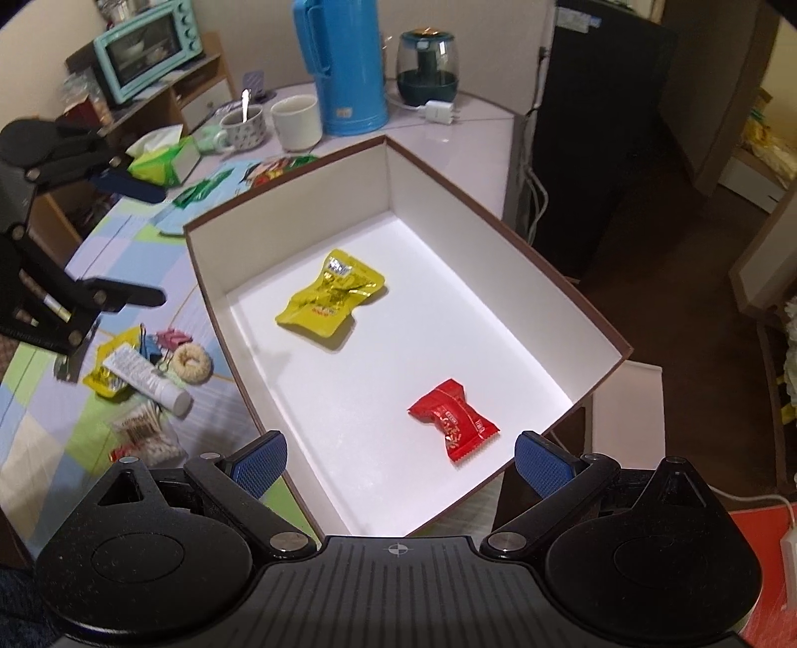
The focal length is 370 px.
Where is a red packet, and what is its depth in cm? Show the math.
Location: (454, 416)
Edges: (429, 391), (477, 449)
Size in the image = √((477 - 429)² + (449 - 391)²) = 75 px
Actual size ≈ 6.8 cm
Depth = focal length × actual size / size in the image = 370 × 6.8 / 75 = 33.5 cm
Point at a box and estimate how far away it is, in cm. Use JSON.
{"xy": [573, 294], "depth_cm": 26.3}
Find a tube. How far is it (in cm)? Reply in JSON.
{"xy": [147, 374], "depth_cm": 34.1}
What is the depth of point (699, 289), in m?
1.335
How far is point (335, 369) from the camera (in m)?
0.366
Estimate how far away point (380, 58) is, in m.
0.506
